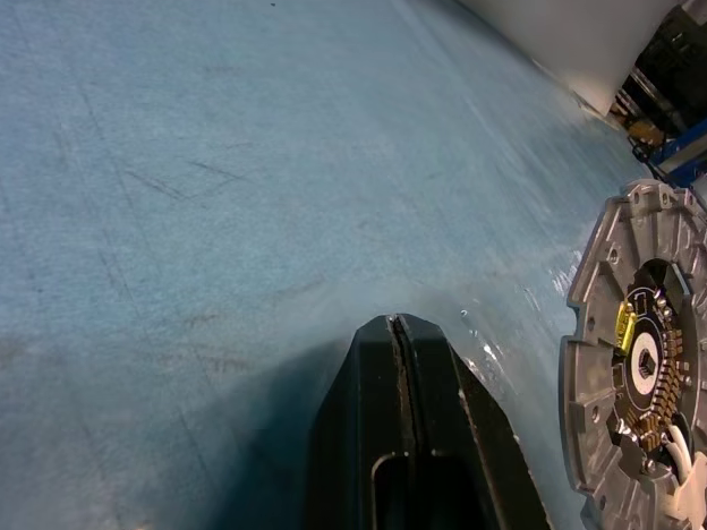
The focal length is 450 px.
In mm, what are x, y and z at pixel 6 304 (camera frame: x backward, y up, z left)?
(-75, -7, 59)

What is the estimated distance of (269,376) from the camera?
0.327 ft

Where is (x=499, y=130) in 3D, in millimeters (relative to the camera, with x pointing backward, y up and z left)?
(-323, 97, -106)

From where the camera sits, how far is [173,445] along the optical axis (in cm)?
8.0

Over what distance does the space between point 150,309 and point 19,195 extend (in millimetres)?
34

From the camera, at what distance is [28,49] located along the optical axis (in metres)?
0.107

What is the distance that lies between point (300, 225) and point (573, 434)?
0.294ft

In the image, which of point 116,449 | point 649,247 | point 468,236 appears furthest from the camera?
point 468,236

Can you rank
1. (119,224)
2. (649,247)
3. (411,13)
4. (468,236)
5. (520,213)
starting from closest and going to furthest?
(119,224) → (649,247) → (468,236) → (520,213) → (411,13)

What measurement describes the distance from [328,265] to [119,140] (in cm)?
6.3

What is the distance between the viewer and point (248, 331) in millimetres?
102

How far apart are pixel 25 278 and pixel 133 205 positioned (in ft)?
0.094

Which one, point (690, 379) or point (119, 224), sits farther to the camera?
point (690, 379)

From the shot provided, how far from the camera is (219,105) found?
0.461 ft

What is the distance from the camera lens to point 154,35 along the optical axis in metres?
0.140

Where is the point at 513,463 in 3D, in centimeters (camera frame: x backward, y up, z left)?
(-6.1, -2.8, -2.2)

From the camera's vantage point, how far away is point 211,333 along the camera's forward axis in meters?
0.096

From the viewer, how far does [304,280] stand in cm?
12.3

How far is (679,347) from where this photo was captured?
139 millimetres

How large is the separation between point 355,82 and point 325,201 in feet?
0.307

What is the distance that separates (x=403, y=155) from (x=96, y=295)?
150 mm

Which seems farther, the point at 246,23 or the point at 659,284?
the point at 246,23

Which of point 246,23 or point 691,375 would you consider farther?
point 246,23
